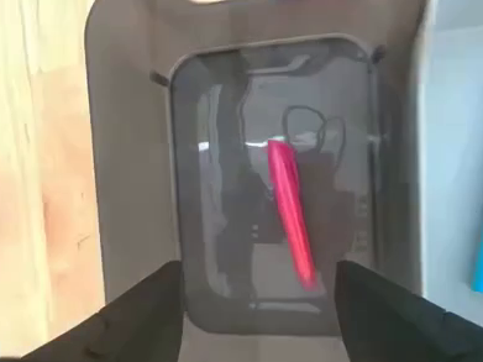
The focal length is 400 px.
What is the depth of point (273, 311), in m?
0.246
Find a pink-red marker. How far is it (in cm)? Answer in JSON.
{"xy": [289, 213], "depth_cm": 23.0}
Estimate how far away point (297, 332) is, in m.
0.244
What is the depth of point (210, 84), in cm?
24.1
